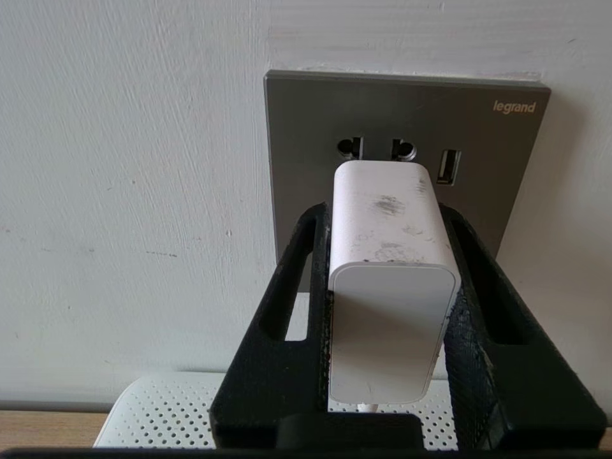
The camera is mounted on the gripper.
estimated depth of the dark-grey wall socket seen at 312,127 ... 5.0 in.
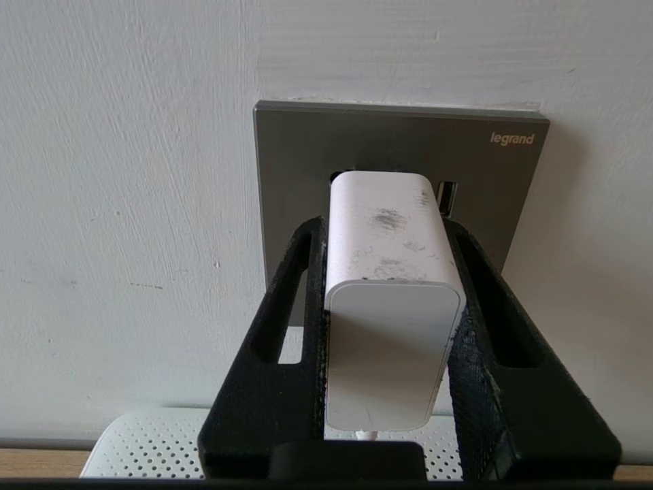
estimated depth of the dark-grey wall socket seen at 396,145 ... 5.0 in.
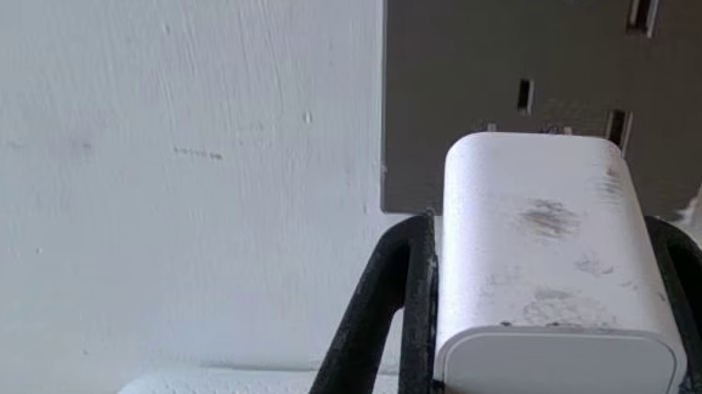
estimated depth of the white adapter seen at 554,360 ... 3.2 in.
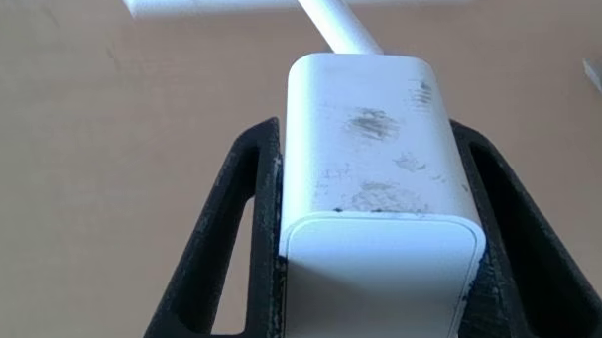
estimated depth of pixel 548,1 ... 15.4 in.
